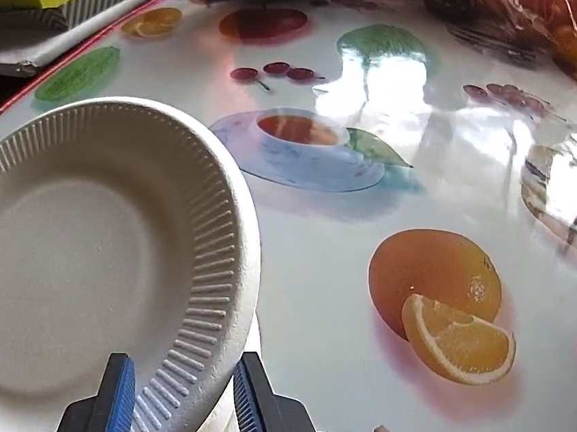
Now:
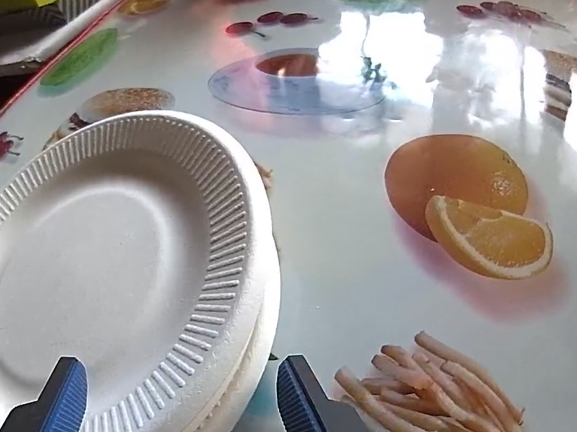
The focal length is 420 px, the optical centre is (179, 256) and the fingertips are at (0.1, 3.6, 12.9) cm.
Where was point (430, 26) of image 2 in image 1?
[434, 104]
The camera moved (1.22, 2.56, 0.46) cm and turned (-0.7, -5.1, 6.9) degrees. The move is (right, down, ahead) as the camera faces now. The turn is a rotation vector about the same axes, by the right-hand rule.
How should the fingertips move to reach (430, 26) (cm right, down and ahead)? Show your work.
In image 1: (434, 104)
Lens distortion: too large to triangulate
Estimated depth ≈ 20.4 cm
Right of the camera ≈ 16.2 cm
Down from the camera ≈ -14.8 cm
Offset = (right, down, depth) − fingertips = (16.2, -14.8, 20.4) − (0.1, 3.6, 12.9) = (16.1, -18.4, 7.5) cm
Between the fingers? no
